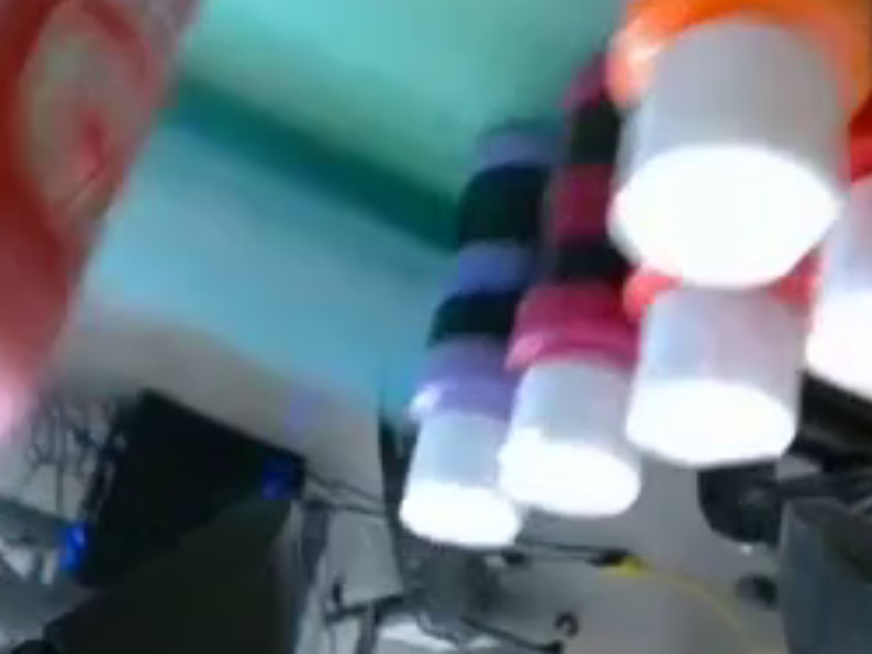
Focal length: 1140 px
Q: depth of the white cap located at (726, 190)
I need it in mm. Roughly is fine. Leave out the unit.
A: 141
Q: Looking at the picture, what's the actual width of the white cap located at (726, 190)? I need it in mm. Roughly is fine. Leave out the unit.
A: 27
